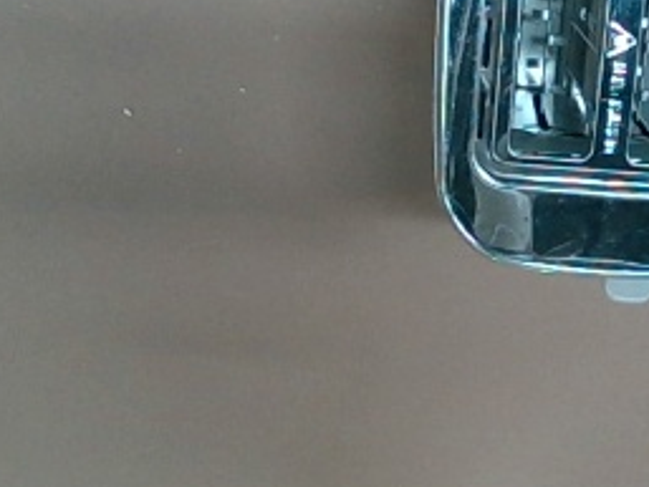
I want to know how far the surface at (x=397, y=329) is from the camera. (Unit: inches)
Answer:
25.5 in
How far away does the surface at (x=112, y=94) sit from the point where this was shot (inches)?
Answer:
24.6 in
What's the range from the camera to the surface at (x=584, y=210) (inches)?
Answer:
16.6 in
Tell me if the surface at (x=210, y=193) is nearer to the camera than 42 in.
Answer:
yes
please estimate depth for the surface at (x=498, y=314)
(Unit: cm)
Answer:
63.3 cm
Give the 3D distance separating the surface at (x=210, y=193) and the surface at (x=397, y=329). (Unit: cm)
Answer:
14.9 cm
